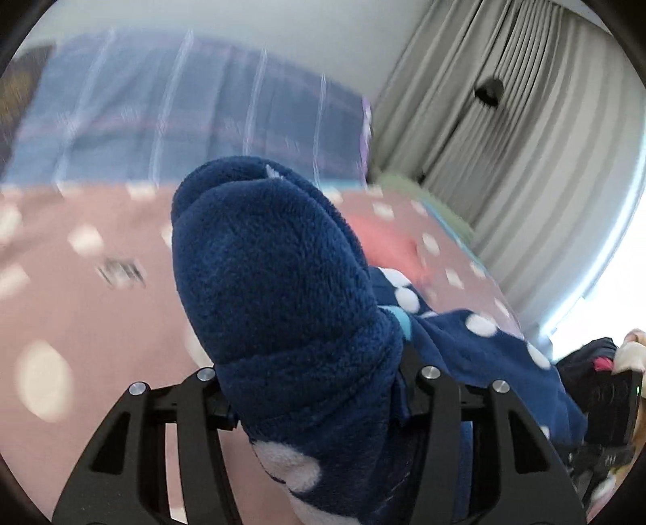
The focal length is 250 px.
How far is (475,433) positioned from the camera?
0.199ft

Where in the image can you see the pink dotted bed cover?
[81,315]

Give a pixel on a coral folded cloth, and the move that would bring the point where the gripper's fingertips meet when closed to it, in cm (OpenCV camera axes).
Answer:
(384, 242), offset (9.7, -6.4, 23.4)

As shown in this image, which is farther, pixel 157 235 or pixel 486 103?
pixel 486 103

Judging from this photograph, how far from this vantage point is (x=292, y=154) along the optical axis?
33.55 inches

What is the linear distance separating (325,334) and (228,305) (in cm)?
2.8

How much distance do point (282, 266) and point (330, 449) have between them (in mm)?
66

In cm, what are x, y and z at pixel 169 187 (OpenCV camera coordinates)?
(-37.5, -18.7, 52.0)

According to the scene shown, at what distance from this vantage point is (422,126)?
1.118 m

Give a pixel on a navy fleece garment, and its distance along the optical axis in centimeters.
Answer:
(275, 275), 6.4 centimeters

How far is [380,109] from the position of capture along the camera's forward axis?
1270 mm

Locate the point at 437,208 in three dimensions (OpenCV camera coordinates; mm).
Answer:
(498, -226, 953)

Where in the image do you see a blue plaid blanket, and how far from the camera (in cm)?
(182, 113), 56.0 cm

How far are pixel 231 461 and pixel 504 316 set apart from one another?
68.2 centimetres

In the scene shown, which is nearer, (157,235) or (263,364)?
(263,364)

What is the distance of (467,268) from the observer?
67.2cm

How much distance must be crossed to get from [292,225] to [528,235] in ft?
4.008

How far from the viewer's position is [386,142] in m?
1.301

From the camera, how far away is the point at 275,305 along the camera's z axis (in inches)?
2.53

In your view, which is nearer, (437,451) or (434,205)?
(437,451)

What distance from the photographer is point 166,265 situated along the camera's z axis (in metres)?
0.291
